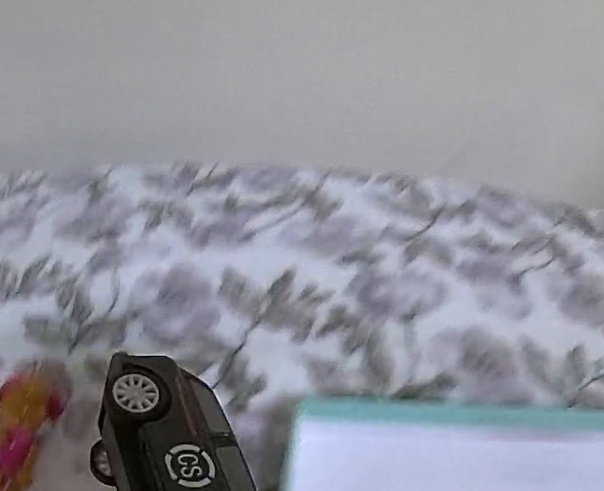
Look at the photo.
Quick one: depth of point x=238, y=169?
19.7 in
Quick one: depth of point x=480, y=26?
16.2 in
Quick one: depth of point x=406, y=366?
12.5 in
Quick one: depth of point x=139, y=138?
20.2 in
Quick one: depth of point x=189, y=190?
18.7 in
